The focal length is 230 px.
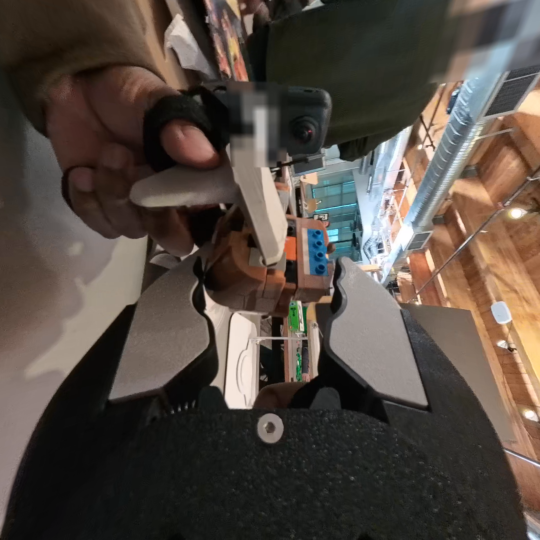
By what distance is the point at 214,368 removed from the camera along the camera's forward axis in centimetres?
7.6

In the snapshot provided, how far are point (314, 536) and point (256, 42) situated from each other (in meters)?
1.033

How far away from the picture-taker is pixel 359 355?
7.1cm

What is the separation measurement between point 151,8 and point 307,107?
1.106 ft

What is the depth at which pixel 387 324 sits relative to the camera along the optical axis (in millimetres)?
82

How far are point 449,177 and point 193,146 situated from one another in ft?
12.780

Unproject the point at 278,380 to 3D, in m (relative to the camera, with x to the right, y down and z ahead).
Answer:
(0.062, 0.800, 1.642)

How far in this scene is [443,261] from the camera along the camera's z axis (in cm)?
430.3

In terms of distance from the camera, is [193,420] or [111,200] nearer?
[193,420]

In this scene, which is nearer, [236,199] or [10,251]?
[236,199]

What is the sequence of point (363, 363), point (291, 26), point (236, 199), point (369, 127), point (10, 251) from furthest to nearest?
point (369, 127)
point (291, 26)
point (10, 251)
point (236, 199)
point (363, 363)

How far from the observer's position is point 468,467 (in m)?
0.048

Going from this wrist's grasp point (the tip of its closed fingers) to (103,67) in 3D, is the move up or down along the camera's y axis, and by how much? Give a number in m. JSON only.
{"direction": "up", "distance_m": 0.106}

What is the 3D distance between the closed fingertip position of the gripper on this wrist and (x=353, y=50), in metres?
0.880

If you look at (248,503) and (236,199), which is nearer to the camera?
(248,503)

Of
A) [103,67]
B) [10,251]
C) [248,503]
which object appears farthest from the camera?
[10,251]

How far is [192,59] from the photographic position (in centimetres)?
34.9

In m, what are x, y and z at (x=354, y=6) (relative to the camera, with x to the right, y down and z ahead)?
(0.238, -0.746, 0.641)

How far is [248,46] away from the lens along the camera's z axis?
75.6 cm

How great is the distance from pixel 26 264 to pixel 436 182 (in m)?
4.019

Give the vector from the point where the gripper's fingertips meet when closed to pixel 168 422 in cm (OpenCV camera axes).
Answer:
(-2.2, 4.2, -9.4)

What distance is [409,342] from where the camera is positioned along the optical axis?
0.248 feet

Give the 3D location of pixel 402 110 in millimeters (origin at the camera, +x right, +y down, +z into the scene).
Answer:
(473, -567, 806)

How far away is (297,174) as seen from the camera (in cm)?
169.5

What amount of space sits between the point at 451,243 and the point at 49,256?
560.1 cm

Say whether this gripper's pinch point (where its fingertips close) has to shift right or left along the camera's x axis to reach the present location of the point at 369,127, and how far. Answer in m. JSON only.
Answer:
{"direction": "right", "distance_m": 0.377}

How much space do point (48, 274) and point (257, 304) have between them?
6.58 inches
